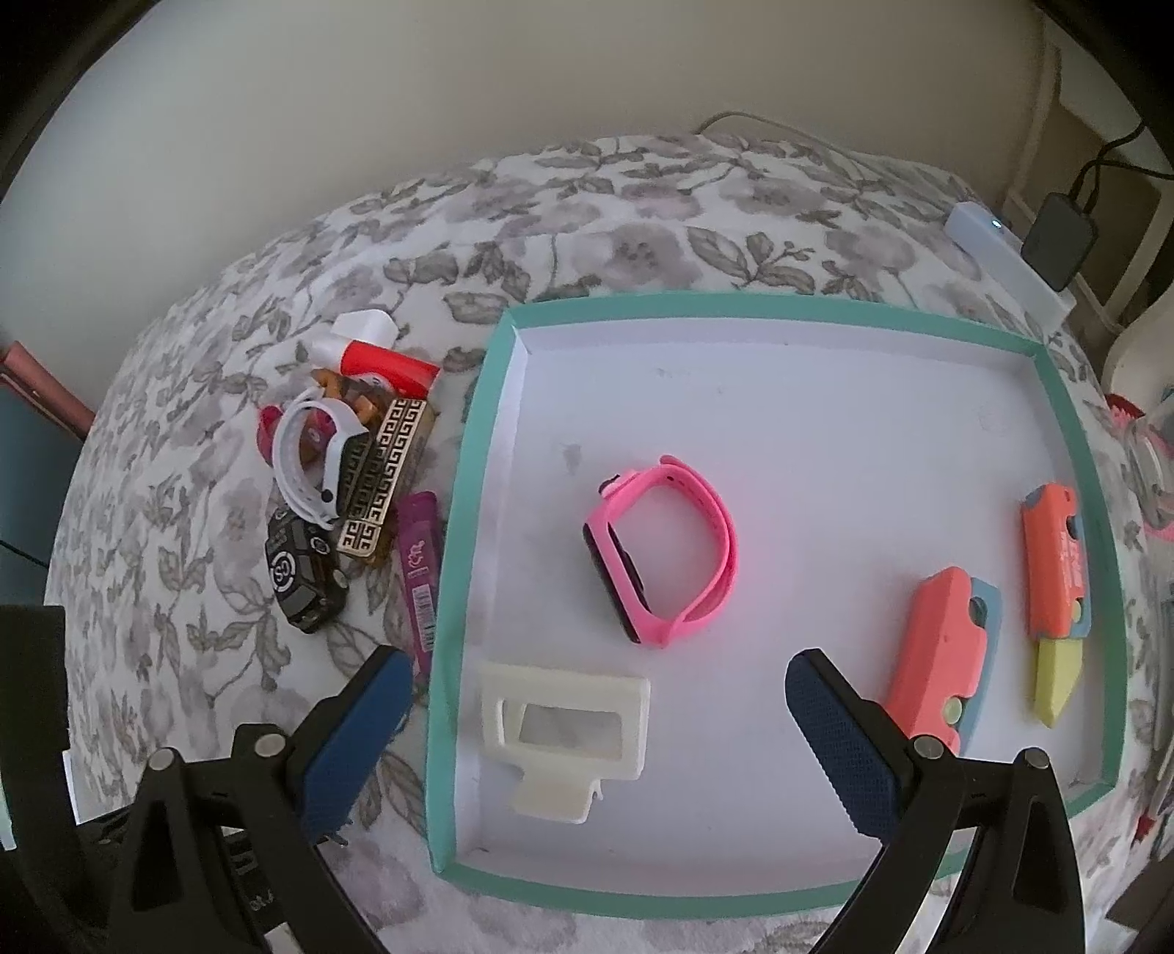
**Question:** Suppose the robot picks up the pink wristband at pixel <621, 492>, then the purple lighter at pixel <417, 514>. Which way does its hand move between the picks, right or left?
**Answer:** Left

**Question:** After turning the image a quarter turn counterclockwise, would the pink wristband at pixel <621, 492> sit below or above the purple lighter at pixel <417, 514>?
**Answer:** Above

